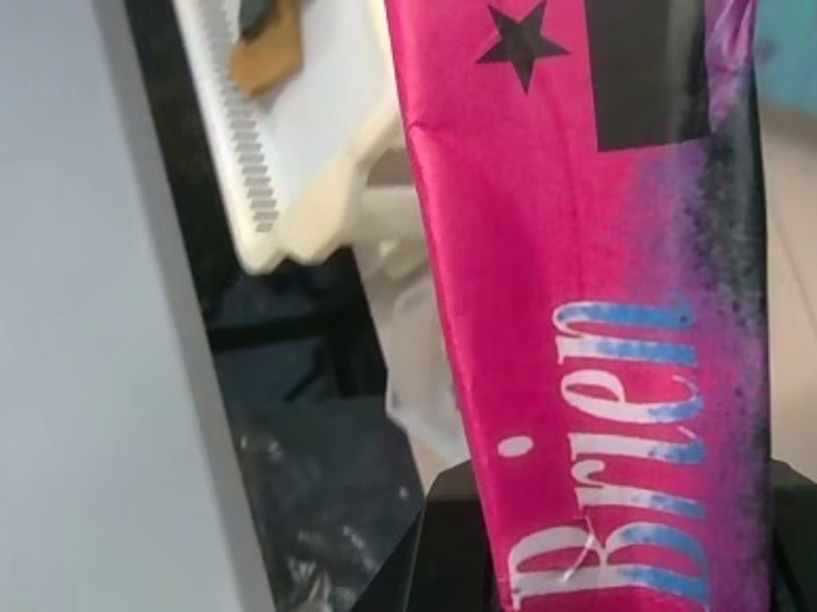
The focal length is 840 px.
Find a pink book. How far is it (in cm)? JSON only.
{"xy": [594, 334], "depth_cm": 6.2}
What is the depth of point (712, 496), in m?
0.063
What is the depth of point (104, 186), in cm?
69.5
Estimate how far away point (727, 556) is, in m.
0.064
